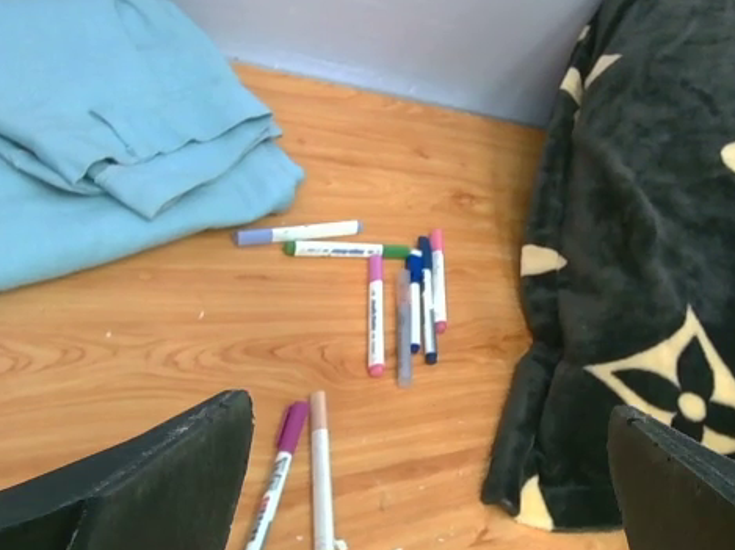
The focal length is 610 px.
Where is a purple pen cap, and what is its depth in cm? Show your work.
Pixel: (296, 414)
Edge pixels: (284, 450), (301, 401)
Apparent size = sqrt((301 - 284)**2 + (450 - 401)**2) = 52 px
Actual size ~ 3.7 cm
Distance = focal length * actual size / apparent size = 610 * 3.7 / 52 = 43.4 cm
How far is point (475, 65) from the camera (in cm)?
75.6
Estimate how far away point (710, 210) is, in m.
0.539
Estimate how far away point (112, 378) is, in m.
0.388
